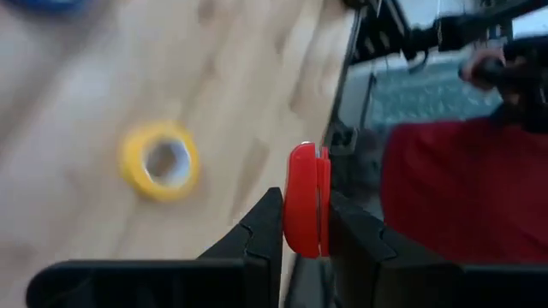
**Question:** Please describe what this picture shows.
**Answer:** The picture shows a black gripper with red fingertips above a wood-like surface holding a yellow ring-shaped object, with red fabric and dark equipment blurred in the background.

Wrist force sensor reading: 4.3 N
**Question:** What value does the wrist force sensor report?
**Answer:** 4.3 N

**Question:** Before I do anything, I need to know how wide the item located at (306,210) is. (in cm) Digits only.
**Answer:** 1.5

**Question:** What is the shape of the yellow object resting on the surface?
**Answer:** A ring

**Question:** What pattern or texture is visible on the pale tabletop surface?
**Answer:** The surface shows a blurred, wood-like pattern of lighter and darker tan patches.

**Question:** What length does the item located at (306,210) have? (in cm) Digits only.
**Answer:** 3.9

